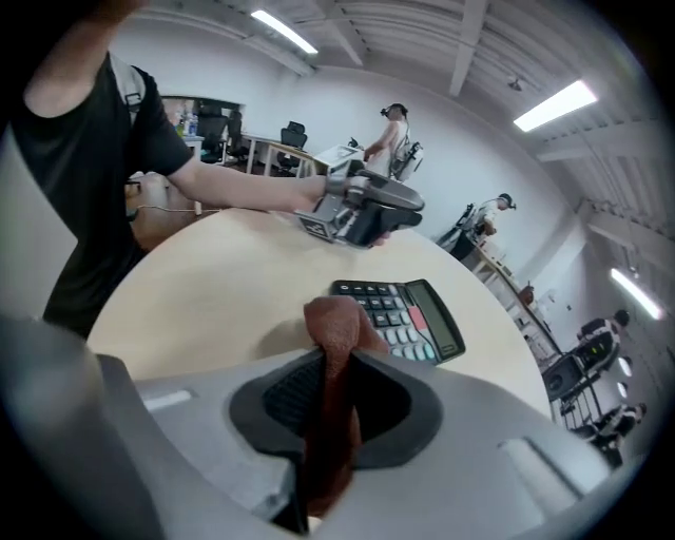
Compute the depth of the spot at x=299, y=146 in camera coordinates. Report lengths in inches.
97.5 inches

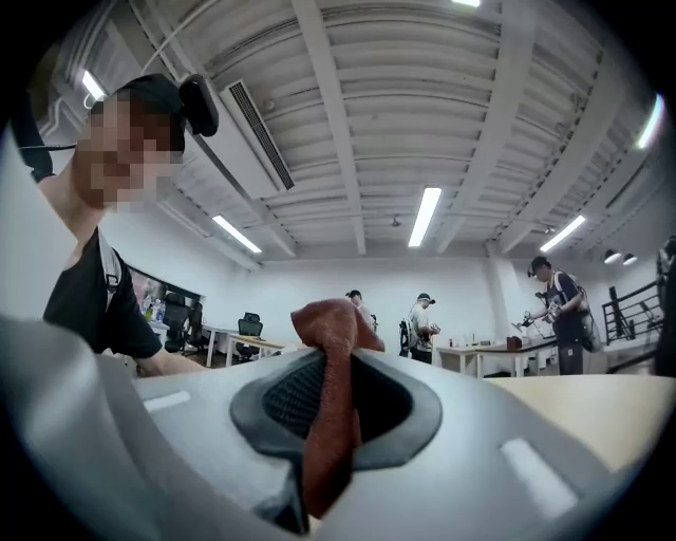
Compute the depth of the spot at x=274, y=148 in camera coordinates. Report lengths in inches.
58.5 inches

